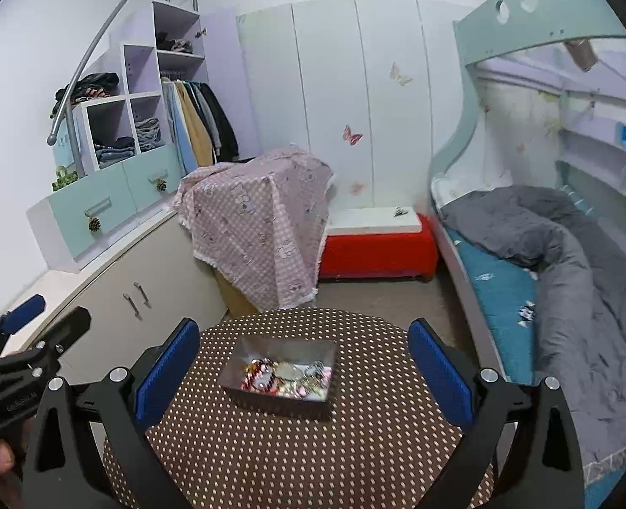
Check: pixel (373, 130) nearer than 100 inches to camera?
Yes

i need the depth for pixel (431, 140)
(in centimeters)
140.7 centimeters

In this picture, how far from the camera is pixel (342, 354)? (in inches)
15.5 inches

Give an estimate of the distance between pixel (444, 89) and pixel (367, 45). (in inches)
21.2 inches

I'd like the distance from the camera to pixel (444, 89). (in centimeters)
121.2 centimeters

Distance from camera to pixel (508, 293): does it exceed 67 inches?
No

